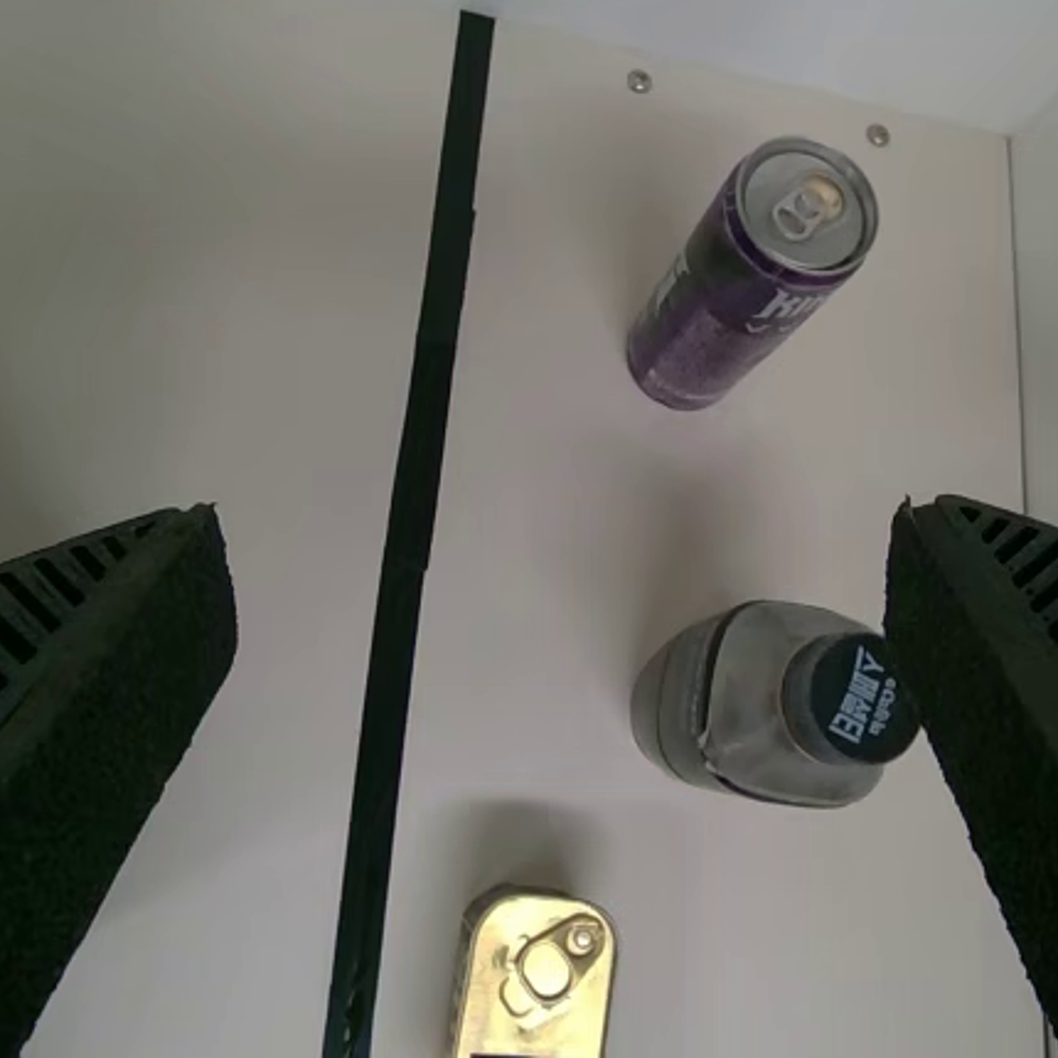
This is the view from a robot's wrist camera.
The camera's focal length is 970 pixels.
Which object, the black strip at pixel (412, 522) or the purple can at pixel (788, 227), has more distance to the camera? the black strip
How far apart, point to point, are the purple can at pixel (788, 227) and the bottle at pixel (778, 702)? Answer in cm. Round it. 16 centimetres
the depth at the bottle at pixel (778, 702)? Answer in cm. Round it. 30 centimetres
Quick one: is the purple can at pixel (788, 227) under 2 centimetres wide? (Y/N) N
